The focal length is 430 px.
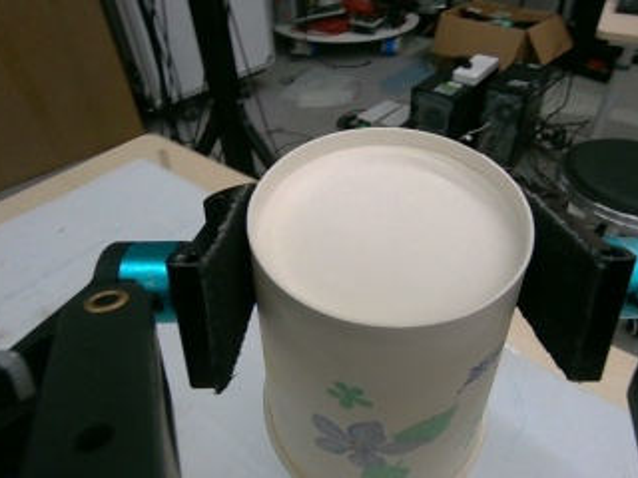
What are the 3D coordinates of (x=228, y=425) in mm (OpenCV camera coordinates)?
(-69, 144, 339)

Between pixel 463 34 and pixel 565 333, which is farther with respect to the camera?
pixel 463 34

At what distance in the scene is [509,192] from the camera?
0.293ft

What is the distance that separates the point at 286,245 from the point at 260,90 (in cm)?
247.0

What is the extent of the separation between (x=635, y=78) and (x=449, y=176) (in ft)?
5.68

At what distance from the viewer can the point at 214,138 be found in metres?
1.52

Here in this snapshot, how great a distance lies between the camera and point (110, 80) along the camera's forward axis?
1793mm

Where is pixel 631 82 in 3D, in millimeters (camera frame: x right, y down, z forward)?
(1060, -532, 1393)

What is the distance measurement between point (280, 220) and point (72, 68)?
6.368ft

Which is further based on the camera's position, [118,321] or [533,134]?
[533,134]

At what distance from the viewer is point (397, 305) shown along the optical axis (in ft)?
0.25

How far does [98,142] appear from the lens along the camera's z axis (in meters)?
1.88

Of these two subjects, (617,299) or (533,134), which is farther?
(533,134)

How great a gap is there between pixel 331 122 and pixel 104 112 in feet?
3.21

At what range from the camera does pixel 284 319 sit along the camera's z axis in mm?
82

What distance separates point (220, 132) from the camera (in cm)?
150.1

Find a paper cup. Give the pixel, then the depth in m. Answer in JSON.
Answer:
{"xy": [387, 299], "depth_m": 0.076}

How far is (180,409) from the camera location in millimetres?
352
